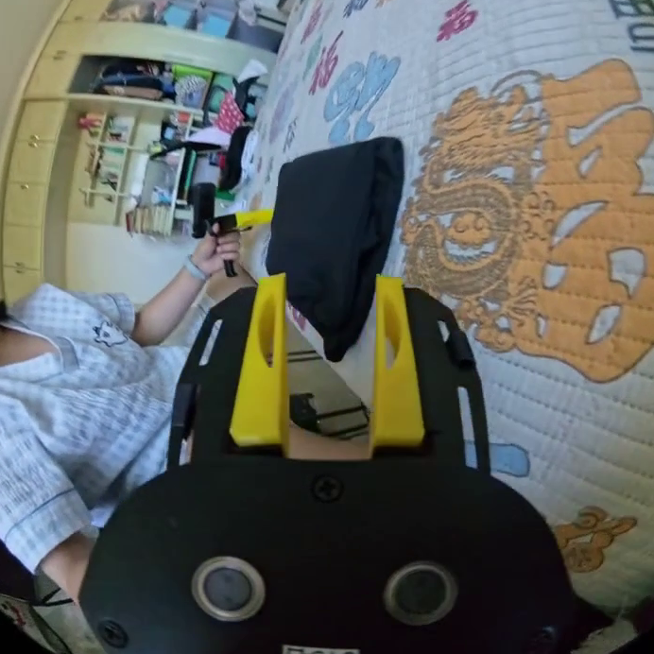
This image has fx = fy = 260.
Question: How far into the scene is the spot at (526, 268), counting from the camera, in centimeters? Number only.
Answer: 11.8

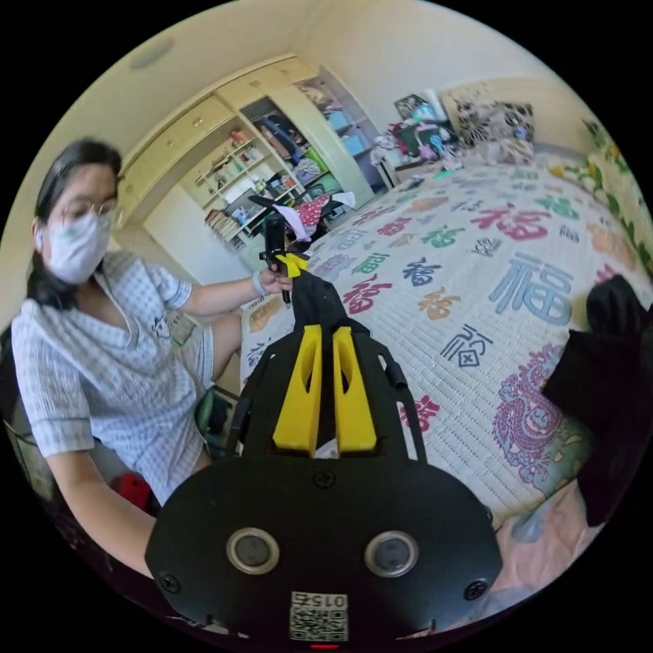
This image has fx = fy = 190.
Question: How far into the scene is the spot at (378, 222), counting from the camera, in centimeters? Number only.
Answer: 75.1

